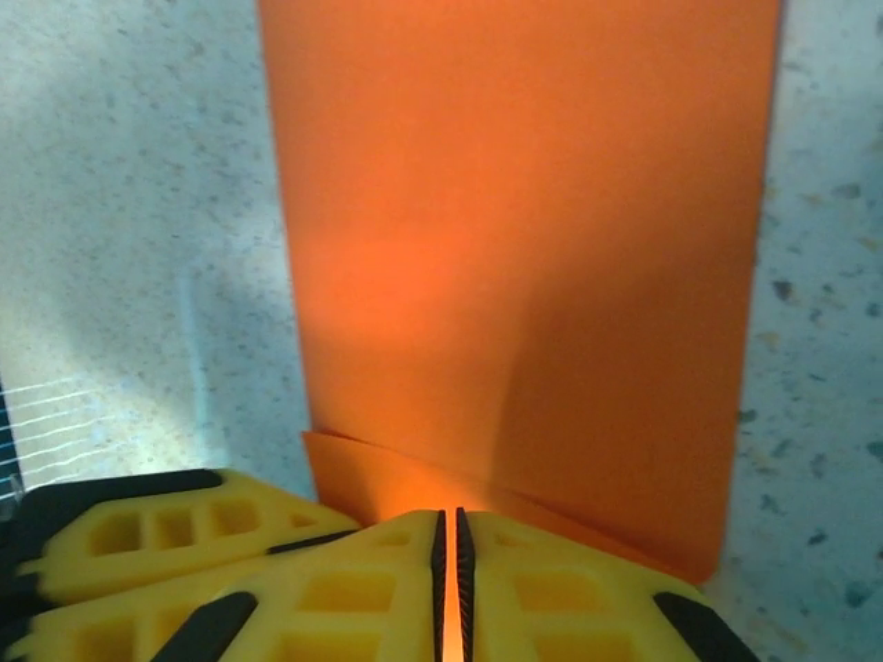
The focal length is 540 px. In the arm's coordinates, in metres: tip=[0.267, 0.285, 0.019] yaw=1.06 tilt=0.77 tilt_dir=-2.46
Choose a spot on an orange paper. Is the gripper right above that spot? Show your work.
Orange paper: pixel (522, 178)
Spot straight below the gripper: (490, 512)
Error right in the picture ≈ 0.007 m
Error up in the picture ≈ 0.060 m
Picture right, in the arm's axes = (cos(yaw), sin(yaw)) = (cos(1.06), sin(1.06)) = (0.489, 0.872)
Picture up, in the arm's axes = (-sin(yaw), cos(yaw)) = (-0.872, 0.489)
Move = error right × picture right + error up × picture up = 0.007 × (0.489, 0.872) + 0.060 × (-0.872, 0.489) = (-0.049, 0.035) m
Goal = tip + move = (0.267, 0.285) + (-0.049, 0.035) = (0.218, 0.320) m
Distance to move = √((-0.049)² + 0.035²) = 0.060 m
Lined up (within 0.02 m)? 0.060 ≥ 0.02, so no
